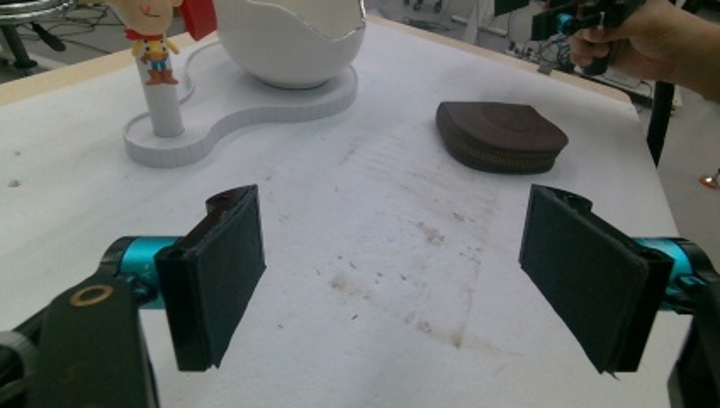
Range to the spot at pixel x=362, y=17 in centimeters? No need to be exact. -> about 34 centimeters
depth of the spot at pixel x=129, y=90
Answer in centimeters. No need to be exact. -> about 32 centimeters
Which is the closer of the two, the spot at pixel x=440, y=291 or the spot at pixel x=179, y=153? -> the spot at pixel x=440, y=291
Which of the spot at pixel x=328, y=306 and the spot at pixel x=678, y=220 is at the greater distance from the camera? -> the spot at pixel x=678, y=220
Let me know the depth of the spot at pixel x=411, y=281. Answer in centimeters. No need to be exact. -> about 21 centimeters
